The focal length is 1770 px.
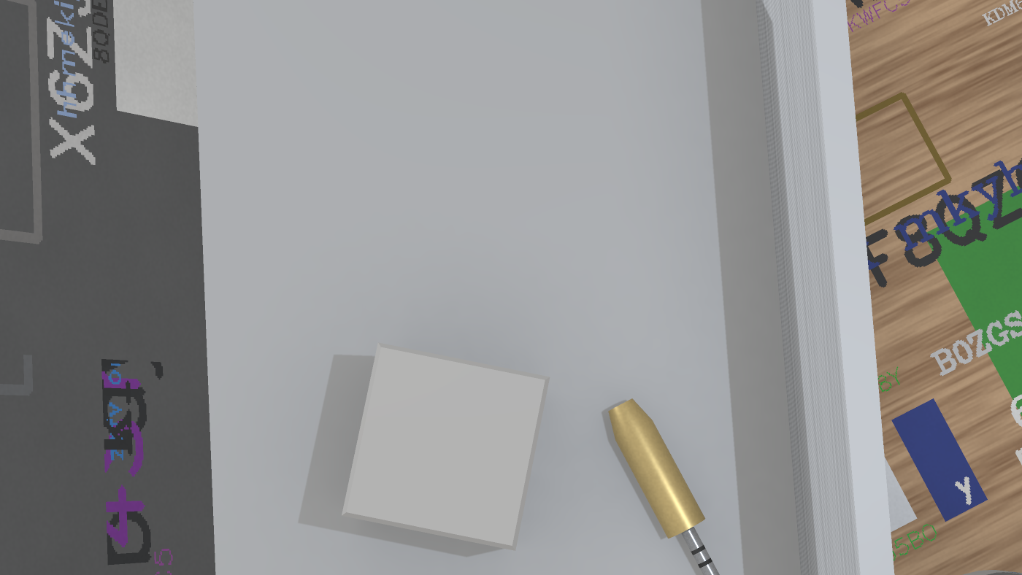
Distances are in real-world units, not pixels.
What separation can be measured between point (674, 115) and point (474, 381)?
3.72 inches

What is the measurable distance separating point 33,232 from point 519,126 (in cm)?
17.4

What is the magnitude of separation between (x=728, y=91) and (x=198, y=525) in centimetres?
19.4

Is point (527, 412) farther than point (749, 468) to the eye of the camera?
No

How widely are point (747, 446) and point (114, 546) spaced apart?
18.5cm

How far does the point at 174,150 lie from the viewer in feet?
1.070

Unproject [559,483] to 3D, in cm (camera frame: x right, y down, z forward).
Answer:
(1.2, 4.8, 43.6)

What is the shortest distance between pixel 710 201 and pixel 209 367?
5.19 inches

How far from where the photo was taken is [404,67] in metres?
0.448

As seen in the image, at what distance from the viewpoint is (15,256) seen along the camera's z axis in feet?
0.961

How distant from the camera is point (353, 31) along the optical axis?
449 mm

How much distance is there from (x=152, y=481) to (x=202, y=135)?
0.154 metres

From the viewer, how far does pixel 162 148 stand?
32.4cm

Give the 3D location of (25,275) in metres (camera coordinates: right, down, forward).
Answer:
(-0.081, -0.002, 0.294)

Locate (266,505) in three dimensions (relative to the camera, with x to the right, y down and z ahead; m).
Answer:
(-0.060, 0.053, 0.435)

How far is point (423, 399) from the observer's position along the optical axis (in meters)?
0.399

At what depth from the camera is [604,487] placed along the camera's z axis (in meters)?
0.436

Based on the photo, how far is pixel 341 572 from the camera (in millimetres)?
433

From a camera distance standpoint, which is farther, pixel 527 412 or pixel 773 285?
pixel 773 285

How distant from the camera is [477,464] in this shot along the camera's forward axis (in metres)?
0.397
